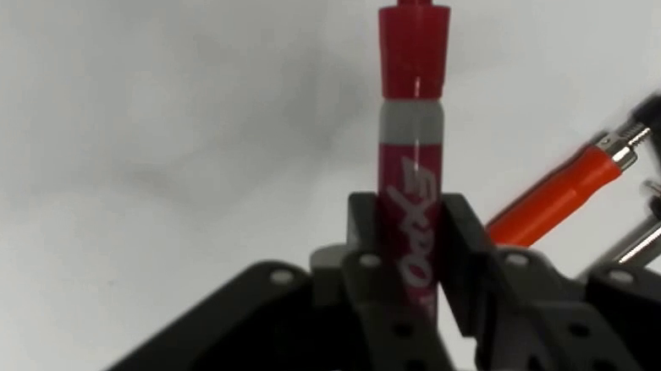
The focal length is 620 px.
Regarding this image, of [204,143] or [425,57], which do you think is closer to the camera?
[425,57]

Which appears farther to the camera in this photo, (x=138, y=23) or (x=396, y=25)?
(x=138, y=23)

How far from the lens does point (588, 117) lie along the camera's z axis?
359mm

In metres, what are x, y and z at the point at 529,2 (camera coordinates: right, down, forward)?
(0.101, -0.093, 0.320)

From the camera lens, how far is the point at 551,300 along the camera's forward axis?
0.116 metres

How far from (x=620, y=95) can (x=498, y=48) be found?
0.084 metres

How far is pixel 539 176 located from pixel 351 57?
0.453ft

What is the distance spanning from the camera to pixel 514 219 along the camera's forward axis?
1.198ft

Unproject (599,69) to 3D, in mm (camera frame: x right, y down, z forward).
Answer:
(146, -64, 347)

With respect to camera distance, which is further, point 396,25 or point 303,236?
point 303,236

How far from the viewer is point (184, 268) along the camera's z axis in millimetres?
348

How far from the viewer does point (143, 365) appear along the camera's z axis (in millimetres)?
95

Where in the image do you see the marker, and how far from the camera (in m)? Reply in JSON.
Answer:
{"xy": [413, 54], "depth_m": 0.152}

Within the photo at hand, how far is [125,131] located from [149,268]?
0.273 ft

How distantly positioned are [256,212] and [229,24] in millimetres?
105

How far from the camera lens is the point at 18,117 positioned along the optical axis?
29.0cm

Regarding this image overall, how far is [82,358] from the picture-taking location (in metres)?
0.362

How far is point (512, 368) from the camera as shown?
111mm
